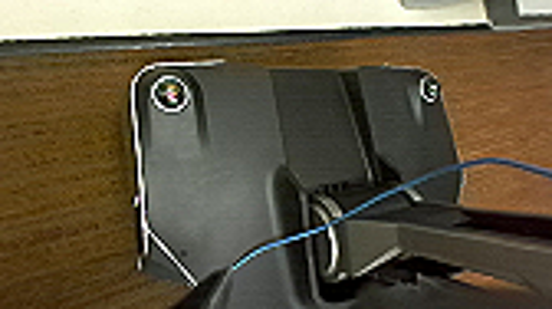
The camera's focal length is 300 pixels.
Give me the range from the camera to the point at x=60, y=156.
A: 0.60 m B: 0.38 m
A
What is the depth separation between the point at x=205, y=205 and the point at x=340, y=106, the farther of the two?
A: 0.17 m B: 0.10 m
A
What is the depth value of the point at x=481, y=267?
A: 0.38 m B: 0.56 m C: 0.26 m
C
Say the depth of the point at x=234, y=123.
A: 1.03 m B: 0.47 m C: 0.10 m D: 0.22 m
B
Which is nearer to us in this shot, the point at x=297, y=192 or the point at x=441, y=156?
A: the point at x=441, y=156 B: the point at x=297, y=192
B
